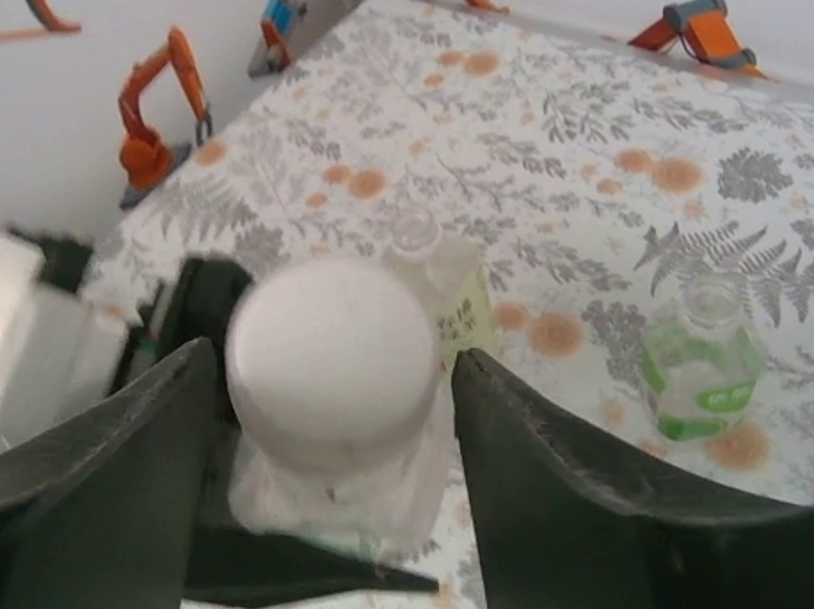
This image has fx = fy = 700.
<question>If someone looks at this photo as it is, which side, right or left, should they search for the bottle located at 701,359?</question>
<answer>right</answer>
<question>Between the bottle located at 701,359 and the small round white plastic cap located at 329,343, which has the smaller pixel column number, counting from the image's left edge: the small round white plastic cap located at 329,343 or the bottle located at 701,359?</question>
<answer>the small round white plastic cap</answer>
